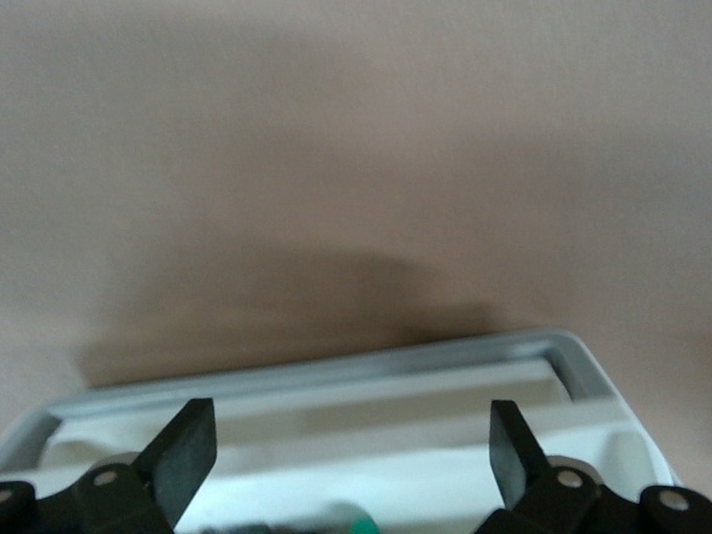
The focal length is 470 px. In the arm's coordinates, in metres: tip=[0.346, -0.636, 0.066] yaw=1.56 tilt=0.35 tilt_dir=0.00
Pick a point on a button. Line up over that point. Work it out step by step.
Button: pixel (342, 517)
Where the gripper would land: (360, 308)
Error right in the image ≈ -0.009 m
Error up in the image ≈ -0.084 m
Image right, in the arm's axes = (cos(yaw), sin(yaw)) = (cos(1.56), sin(1.56)) = (0.011, 1.000)
Image up, in the arm's axes = (-sin(yaw), cos(yaw)) = (-1.000, 0.011)
Move = error right · image right + error up · image up = -0.009 · (0.011, 1.000) + (-0.084) · (-1.000, 0.011) = (0.084, -0.010) m
Goal = tip + move = (0.346, -0.636) + (0.084, -0.010) = (0.430, -0.646) m
Distance to move = √(0.084² + (-0.010)²) = 0.085 m
Lined up to begin with (within 0.02 m)? 0.085 ≥ 0.02, so no
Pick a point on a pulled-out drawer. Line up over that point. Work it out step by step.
Pulled-out drawer: pixel (354, 377)
Where the gripper would land: (360, 308)
Error right in the image ≈ -0.003 m
Error up in the image ≈ -0.029 m
Image right, in the arm's axes = (cos(yaw), sin(yaw)) = (cos(1.56), sin(1.56)) = (0.011, 1.000)
Image up, in the arm's axes = (-sin(yaw), cos(yaw)) = (-1.000, 0.011)
Move = error right · image right + error up · image up = -0.003 · (0.011, 1.000) + (-0.029) · (-1.000, 0.011) = (0.029, -0.003) m
Goal = tip + move = (0.346, -0.636) + (0.029, -0.003) = (0.375, -0.639) m
Distance to move = √(0.029² + (-0.003)²) = 0.029 m
Lined up to begin with (within 0.02 m)? 0.029 ≥ 0.02, so no
